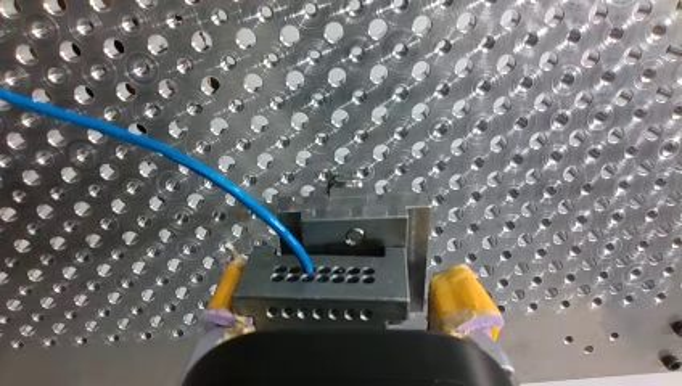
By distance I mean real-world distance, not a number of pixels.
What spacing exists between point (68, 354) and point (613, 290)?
0.34 metres

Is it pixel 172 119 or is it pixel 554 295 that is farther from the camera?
pixel 554 295

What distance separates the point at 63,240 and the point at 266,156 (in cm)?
12.5

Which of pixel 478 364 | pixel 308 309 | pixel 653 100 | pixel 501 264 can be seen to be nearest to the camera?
pixel 478 364

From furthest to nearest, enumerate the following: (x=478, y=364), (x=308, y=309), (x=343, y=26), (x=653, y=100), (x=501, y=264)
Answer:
(x=501, y=264), (x=653, y=100), (x=343, y=26), (x=308, y=309), (x=478, y=364)

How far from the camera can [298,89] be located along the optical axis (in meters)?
0.23

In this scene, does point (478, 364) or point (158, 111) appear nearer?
point (478, 364)

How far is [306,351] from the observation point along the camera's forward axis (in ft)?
0.27

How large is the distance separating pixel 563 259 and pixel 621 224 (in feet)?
0.12

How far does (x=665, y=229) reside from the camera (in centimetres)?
27.9

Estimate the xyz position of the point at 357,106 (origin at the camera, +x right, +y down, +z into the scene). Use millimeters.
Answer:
(7, -49, 237)

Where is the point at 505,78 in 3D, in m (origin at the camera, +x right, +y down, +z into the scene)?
(0.078, -0.062, 0.233)

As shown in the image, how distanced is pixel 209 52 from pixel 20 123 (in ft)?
0.33

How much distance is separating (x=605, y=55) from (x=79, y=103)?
0.823ft

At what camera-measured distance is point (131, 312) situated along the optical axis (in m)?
0.29

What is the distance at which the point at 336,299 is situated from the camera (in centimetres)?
11.7

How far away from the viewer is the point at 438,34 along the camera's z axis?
223 mm

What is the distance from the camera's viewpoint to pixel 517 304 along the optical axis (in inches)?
11.82

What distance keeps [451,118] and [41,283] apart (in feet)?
0.81

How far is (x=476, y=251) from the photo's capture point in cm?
28.0

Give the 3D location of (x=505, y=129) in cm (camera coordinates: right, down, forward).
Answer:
(8.2, -3.9, 24.5)

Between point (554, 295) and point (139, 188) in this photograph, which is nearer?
point (139, 188)

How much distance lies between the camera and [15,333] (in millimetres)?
298
